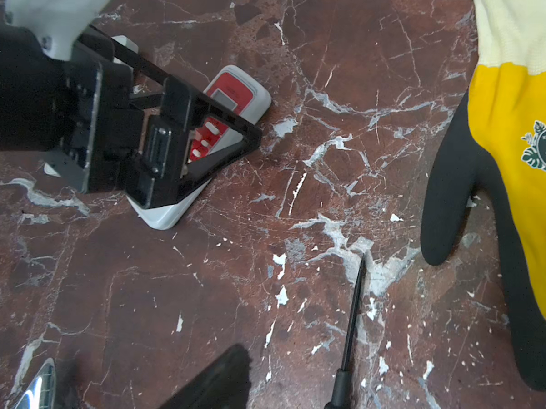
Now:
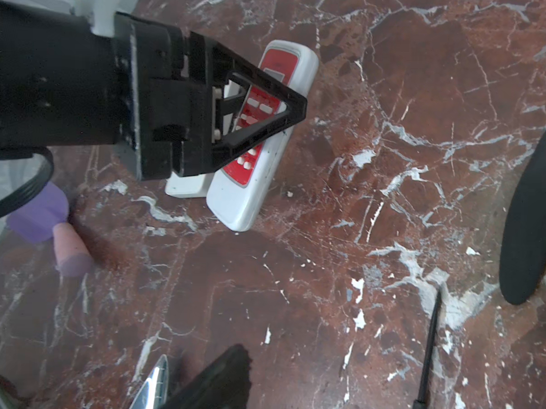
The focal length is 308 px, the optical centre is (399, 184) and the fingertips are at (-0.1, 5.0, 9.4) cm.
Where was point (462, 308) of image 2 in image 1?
[386, 274]
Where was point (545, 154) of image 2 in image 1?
[462, 118]
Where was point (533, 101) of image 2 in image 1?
[455, 68]
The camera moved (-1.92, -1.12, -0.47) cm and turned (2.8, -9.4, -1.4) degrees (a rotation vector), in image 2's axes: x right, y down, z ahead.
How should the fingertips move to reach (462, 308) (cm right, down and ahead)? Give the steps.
Same point in image 1: (386, 274)
Lens distortion: small
With the camera's turn undone = (386, 274) rotated by (-2.8, 9.4, 1.4) degrees = (434, 291)
Shift in x = 434 - 462 = -28 px
Pixels from centre = 434 - 399 = 35 px
Depth = (focal length * move right - pixels from centre * move ahead) / shift = (308 * (-1.92) - 35 * (-0.47)) / (-28) = (-591.36 - (-16.45)) / (-28) = -574.91 / (-28) = 20.5 cm
Right of the camera: about 4.2 cm
Down from the camera: about 7.8 cm
Offset = (right, down, depth) - fingertips = (4.2, 7.8, 20.5) - (-0.1, 5.0, 9.4) = (4.3, 2.8, 11.1) cm
Is that point where the fingertips would close? no
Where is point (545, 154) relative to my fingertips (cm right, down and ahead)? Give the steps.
Same point in image 1: (462, 118)
Lens distortion: small
With the camera's turn undone = (462, 118) rotated by (-2.8, 9.4, 1.4) degrees = (518, 133)
Shift in x = 518 - 545 = -27 px
Pixels from centre = 518 - 399 = 119 px
Depth = (focal length * move right - pixels from centre * move ahead) / shift = (308 * (-1.92) - 119 * (-0.47)) / (-27) = (-591.36 - (-55.93)) / (-27) = -535.43 / (-27) = 19.8 cm
Right of the camera = (x - centre x) * depth / focal length = (545 - 399) * 19.8 / 308 = 9.4 cm
Down from the camera = (y - centre y) * depth / focal length = (154 - 184) * 19.8 / 308 = -1.9 cm
Offset = (right, down, depth) - fingertips = (9.4, -1.9, 19.8) - (-0.1, 5.0, 9.4) = (9.5, -6.9, 10.4) cm
Is that point where the fingertips would close? no
